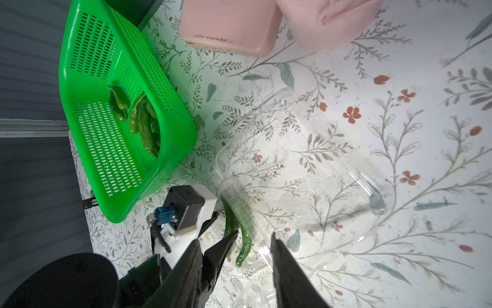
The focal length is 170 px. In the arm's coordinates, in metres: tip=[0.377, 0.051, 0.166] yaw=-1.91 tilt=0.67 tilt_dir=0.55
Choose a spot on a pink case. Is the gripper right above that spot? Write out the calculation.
Pink case: at (229, 26)
Spot straight below the gripper: (301, 186)
Gap right in the image ≈ -0.092 m
Gap up in the image ≈ 0.200 m
Image right, in the arm's axes = (cos(yaw), sin(yaw)) = (cos(-1.91), sin(-1.91)) = (-0.333, -0.943)
Image up, in the arm's axes = (-sin(yaw), cos(yaw)) = (0.943, -0.333)
Move = gap right × image right + gap up × image up = -0.092 × (-0.333, -0.943) + 0.200 × (0.943, -0.333) = (0.219, 0.020) m
New position = tip + move = (0.377, 0.051) + (0.219, 0.020) = (0.596, 0.071) m
Length of the move = √(0.219² + 0.020²) = 0.220 m
Lined up (within 0.02 m)? 0.220 ≥ 0.02, so no
